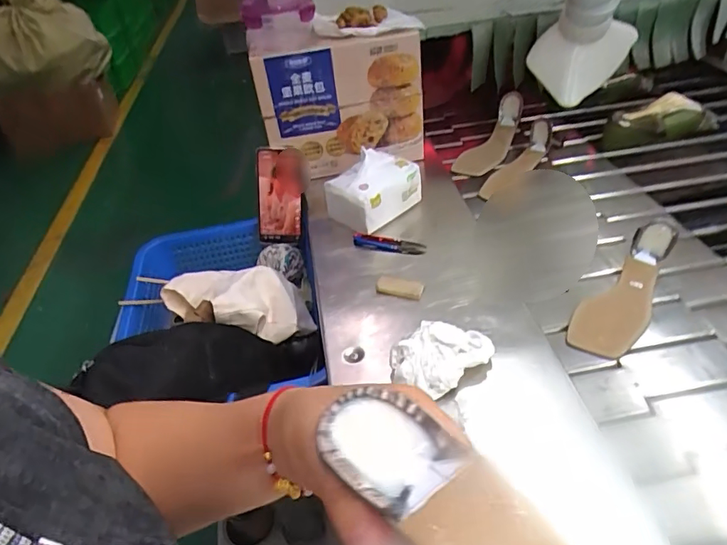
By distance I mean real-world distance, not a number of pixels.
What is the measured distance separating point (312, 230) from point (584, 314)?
498mm

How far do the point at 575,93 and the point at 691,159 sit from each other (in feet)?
0.893

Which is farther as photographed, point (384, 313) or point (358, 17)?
point (358, 17)

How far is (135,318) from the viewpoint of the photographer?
2.498ft

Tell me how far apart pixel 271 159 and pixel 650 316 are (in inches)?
24.41

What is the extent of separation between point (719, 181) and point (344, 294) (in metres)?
0.726

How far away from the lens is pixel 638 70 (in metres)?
1.130

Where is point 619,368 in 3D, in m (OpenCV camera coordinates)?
(0.297, 0.111, 0.574)

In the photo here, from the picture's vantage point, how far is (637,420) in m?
0.516

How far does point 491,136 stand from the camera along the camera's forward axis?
1057 mm

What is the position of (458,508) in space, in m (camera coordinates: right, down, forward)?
(0.033, 0.082, 0.172)

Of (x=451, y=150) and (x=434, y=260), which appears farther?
(x=451, y=150)

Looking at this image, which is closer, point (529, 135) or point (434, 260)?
point (434, 260)

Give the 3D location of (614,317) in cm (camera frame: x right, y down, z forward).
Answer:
(32.2, 5.8, 63.4)

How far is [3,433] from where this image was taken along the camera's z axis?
186mm

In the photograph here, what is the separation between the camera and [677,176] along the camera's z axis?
35.26 inches

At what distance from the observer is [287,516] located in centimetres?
77.2

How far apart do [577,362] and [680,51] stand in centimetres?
92.9

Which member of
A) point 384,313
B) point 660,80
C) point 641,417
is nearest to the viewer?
point 641,417

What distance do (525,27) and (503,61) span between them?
0.076m

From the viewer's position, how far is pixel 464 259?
2.255 feet

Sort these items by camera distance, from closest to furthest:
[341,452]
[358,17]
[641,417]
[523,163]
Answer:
[341,452] → [641,417] → [358,17] → [523,163]

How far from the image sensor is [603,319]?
632mm
